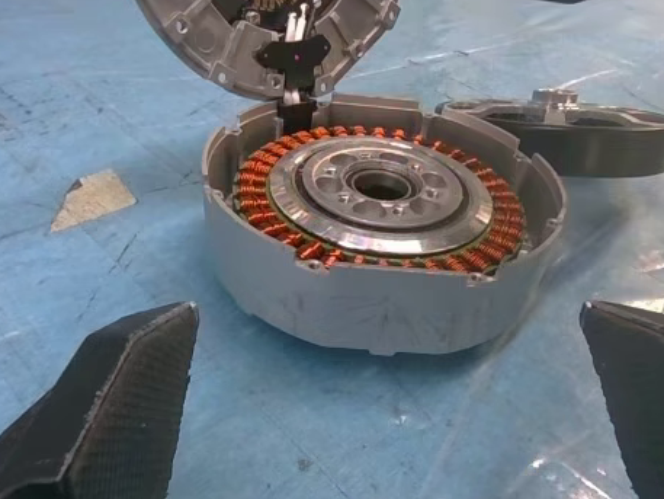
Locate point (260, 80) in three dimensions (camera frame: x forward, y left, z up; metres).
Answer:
(0.176, 0.021, 0.050)

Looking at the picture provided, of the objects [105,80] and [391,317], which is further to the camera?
[105,80]

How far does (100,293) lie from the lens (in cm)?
15.2

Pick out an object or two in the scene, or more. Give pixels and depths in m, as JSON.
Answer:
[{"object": "spoked rotor", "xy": [590, 143], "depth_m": 0.175}]

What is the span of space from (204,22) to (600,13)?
377mm

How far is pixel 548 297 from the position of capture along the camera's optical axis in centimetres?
16.9

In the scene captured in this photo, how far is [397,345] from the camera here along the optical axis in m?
0.128

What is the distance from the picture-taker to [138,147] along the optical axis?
0.216 m

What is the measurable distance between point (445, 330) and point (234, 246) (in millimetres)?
50

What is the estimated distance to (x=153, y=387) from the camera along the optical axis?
8.1 centimetres

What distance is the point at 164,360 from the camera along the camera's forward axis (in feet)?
0.285

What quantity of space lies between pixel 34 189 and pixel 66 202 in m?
0.014

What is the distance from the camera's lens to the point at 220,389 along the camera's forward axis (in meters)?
0.130

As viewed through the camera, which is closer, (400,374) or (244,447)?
(244,447)

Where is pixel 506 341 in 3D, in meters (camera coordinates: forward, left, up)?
(0.153, -0.047, -0.025)

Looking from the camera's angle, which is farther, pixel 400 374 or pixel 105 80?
pixel 105 80

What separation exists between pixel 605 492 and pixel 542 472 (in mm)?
13

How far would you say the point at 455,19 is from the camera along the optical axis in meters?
0.386
